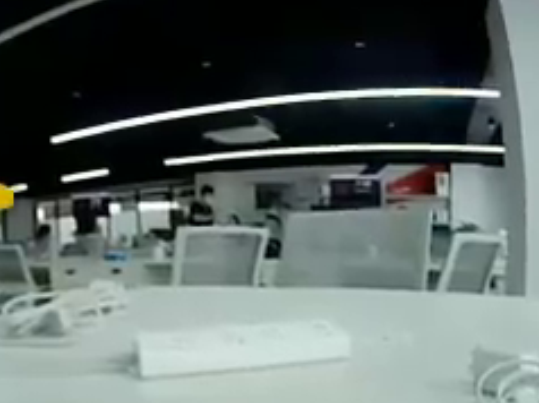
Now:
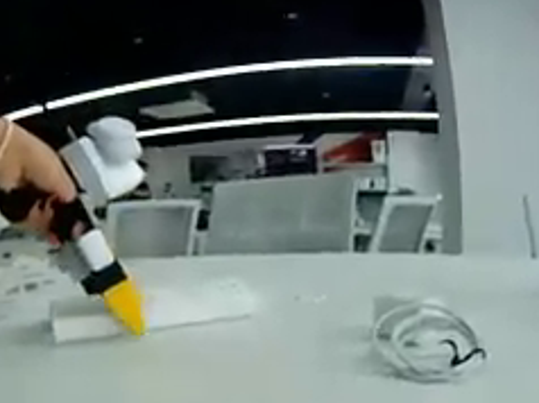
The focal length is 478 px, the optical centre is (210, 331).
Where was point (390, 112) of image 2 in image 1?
[455, 144]
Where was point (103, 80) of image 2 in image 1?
[169, 102]
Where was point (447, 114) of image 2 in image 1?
[513, 148]
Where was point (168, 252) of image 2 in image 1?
[235, 279]
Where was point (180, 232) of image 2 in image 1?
[247, 259]
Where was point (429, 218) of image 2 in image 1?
[495, 255]
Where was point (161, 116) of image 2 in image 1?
[226, 141]
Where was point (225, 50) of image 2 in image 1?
[291, 77]
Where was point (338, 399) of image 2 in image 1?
out of view
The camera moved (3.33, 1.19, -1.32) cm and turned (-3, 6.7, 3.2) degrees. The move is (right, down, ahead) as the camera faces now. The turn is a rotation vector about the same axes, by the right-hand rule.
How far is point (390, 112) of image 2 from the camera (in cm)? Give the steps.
In image 1: (455, 144)
Lens distortion: too large to triangulate
Depth: about 428.8 cm
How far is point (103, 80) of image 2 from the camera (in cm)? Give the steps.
In image 1: (169, 102)
Lens distortion: too large to triangulate
Depth: about 433.2 cm
